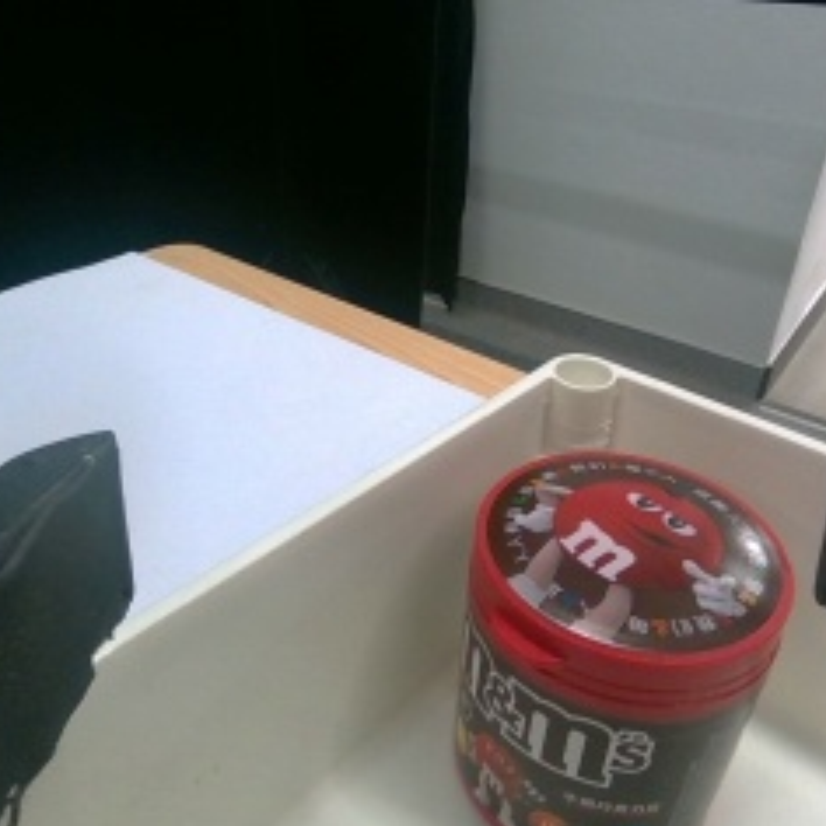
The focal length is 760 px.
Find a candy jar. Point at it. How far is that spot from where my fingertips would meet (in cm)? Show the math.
Where the fingertips would meet: pixel (467, 477), depth ≈ 11.2 cm
Candy jar: pixel (621, 659), depth ≈ 13.3 cm
Forward = object depth - fingertip depth = 13.3 - 11.2 = 2.1 cm
Right of the fingertips ≈ 2.9 cm
Down from the fingertips ≈ 3.4 cm
Straight-line distance = √(forward² + right² + down²) = √(2.1² + 2.9² + 3.4²) = 4.9 cm
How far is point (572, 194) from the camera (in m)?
1.654
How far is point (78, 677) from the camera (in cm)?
7.5
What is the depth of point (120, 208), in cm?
115.4
